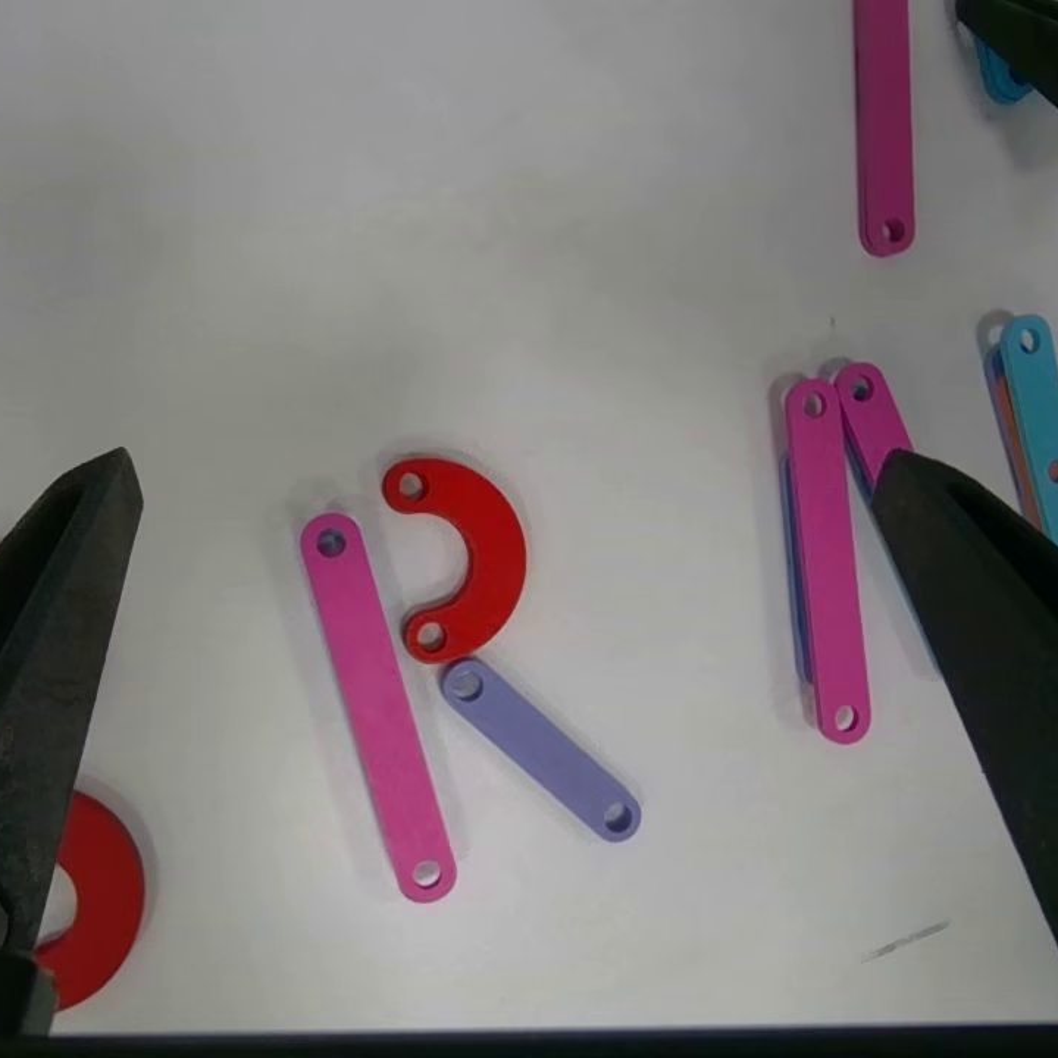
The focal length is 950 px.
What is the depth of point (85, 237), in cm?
30.3
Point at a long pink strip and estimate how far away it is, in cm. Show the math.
Location: (811, 409)
Endpoints: (808, 379), (844, 742)
Size in pixels = sqrt((844 - 808)**2 + (742 - 379)**2) = 365 px
Actual size ~ 13.0 cm
Distance = focal length * actual size / size in pixels = 950 * 13.0 / 365 = 33.8 cm
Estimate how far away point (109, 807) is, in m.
0.302
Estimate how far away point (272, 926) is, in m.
0.312
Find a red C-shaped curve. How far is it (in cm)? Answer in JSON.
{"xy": [432, 487], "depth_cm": 31.7}
